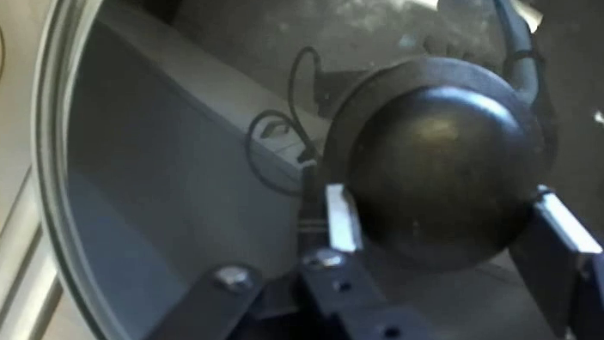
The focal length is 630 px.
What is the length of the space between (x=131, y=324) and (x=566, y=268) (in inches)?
5.86

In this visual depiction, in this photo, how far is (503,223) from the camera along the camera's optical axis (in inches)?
6.13

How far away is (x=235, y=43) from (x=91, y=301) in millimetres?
102

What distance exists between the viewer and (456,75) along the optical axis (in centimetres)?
15.9

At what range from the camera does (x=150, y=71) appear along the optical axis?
211mm

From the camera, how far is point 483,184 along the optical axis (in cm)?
15.3

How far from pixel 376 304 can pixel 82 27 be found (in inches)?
5.76

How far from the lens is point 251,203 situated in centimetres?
21.7

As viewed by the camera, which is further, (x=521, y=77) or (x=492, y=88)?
(x=521, y=77)

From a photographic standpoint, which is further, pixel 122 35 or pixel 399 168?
pixel 122 35

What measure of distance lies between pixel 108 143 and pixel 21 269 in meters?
0.155

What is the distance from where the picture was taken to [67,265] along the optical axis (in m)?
0.220

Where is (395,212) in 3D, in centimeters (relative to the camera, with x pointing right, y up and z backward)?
(2.3, -1.1, -15.6)

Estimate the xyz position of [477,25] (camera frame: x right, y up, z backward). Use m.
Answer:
(0.056, 0.046, -0.197)

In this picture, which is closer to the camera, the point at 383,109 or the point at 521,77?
the point at 383,109

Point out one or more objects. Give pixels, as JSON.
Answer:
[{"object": "glass lid", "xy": [232, 33]}]

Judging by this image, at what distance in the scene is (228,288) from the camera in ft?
0.373

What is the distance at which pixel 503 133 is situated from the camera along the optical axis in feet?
0.500
